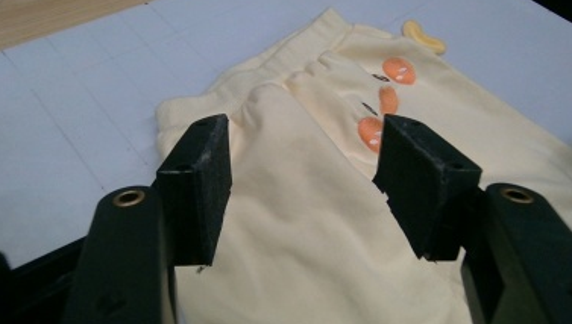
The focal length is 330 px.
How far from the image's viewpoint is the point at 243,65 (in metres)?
0.27

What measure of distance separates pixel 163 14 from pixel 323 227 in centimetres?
24.4

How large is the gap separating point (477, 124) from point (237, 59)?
0.714 feet

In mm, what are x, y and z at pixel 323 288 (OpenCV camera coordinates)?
(22, 74, 193)

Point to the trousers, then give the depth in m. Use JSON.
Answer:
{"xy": [301, 230], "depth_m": 0.205}

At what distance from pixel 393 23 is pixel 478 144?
15.8cm

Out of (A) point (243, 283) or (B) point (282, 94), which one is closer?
(A) point (243, 283)

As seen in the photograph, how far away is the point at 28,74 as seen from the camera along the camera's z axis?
246 mm

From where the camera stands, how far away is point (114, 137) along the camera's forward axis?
230 mm

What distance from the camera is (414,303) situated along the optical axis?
0.621 feet

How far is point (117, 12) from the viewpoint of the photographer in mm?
294

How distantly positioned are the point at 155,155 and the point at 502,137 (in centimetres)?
28.5

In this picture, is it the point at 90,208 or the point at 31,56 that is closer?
the point at 90,208

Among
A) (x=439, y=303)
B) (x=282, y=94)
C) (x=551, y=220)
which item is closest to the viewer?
(x=551, y=220)

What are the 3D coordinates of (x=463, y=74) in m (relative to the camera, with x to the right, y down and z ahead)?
(0.164, -0.080, 0.301)

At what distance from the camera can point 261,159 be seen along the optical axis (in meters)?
0.21

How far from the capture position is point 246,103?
22.4 centimetres

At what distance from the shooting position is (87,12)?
0.31 m
